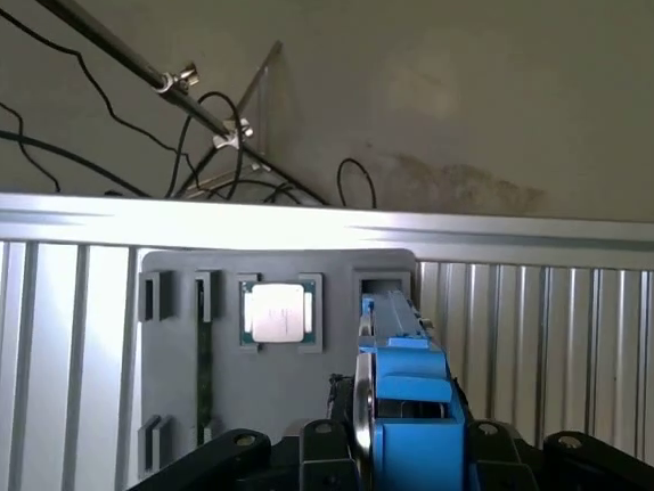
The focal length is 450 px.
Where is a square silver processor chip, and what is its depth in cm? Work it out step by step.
Pixel: (279, 309)
Opposite edges: (244, 312), (312, 312)
Apparent size = 312 − 244 = 68 px
Physical size ≈ 5.0 cm
Depth = focal length × physical size ÷ apparent size = 450 × 5.0 ÷ 68 = 33.1 cm
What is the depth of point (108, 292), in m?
0.344
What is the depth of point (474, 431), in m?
0.098
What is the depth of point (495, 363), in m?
0.351
